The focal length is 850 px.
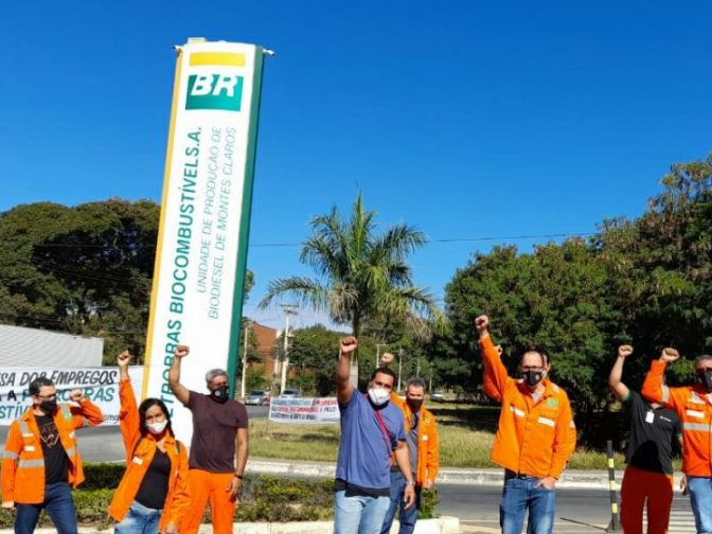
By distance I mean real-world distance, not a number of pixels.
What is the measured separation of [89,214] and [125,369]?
55.2m

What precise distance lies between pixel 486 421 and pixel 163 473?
1636 inches

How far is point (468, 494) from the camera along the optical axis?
15.4 meters

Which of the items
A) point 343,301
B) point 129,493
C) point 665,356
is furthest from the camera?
point 343,301

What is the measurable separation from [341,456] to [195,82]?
21.6 feet

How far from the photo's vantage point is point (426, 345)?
43.8 metres

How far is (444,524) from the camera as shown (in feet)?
33.4

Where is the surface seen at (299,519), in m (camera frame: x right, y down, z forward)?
(-0.65, 2.93, 9.84)

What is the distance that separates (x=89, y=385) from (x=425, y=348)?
33766 mm

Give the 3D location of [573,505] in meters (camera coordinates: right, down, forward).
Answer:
(3.65, 4.01, 14.08)

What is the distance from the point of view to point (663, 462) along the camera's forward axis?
7.42m

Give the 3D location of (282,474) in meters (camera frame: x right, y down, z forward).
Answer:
(-1.56, 4.40, 18.06)

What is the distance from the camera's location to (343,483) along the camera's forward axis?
5.97 m

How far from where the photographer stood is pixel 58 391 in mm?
11607

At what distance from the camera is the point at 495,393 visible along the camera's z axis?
6.50 metres

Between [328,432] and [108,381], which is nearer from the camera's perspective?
[108,381]

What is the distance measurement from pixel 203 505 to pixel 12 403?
5.15 m

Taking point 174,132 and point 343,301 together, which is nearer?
point 174,132

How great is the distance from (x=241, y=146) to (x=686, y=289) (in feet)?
49.3

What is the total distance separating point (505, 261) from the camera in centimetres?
4475

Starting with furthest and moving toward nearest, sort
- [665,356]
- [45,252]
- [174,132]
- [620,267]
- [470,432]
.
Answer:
1. [45,252]
2. [470,432]
3. [620,267]
4. [174,132]
5. [665,356]

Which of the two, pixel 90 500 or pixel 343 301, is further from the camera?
pixel 343 301

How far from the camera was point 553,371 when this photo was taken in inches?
1270
